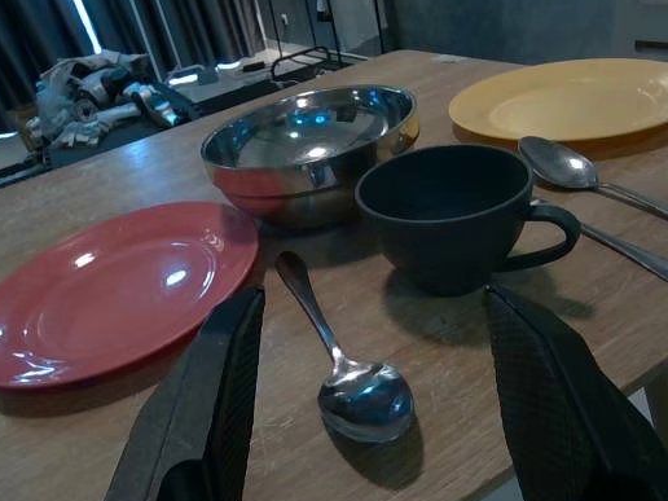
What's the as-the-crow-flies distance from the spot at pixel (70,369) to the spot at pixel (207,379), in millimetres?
Estimated: 269 millimetres.
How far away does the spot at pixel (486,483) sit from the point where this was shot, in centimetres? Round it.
Roughly 21 centimetres from the viewpoint.
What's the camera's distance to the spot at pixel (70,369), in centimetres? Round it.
Approximately 30 centimetres.
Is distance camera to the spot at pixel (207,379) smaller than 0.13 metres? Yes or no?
yes
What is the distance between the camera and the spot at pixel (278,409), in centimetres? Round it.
26 centimetres from the camera.
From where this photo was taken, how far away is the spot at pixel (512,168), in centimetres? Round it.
It's about 31 centimetres away.
